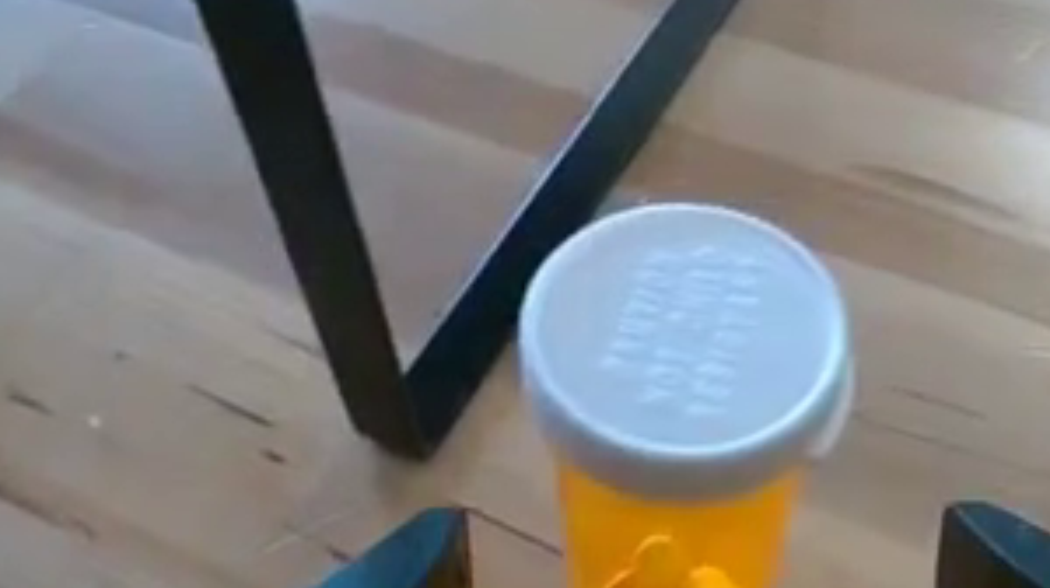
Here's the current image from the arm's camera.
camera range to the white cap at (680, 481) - 8.5 cm
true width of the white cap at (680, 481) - 2.5 cm
